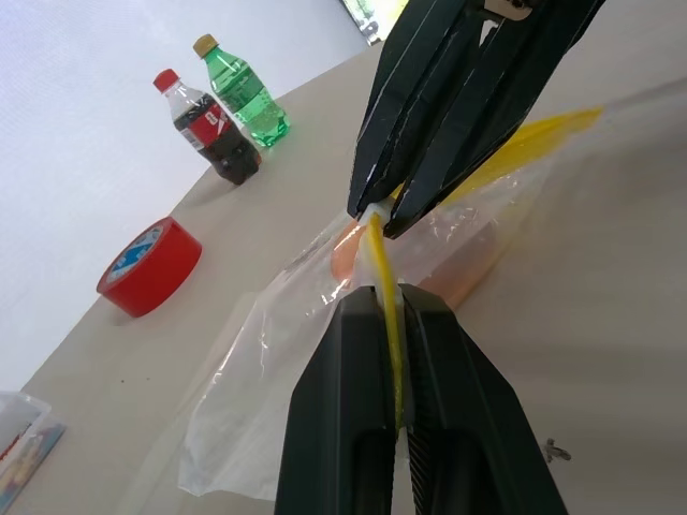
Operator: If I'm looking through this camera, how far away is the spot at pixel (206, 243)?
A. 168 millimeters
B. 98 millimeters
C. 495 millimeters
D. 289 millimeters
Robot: C
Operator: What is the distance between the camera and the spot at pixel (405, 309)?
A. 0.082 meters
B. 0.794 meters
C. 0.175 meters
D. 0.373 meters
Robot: A
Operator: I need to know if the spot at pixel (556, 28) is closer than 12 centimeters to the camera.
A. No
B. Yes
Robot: B
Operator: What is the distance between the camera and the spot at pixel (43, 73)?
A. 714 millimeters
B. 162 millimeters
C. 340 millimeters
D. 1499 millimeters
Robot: A
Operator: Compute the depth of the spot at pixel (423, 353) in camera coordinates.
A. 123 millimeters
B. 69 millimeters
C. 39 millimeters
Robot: B
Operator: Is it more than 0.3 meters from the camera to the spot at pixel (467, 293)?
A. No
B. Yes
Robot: A
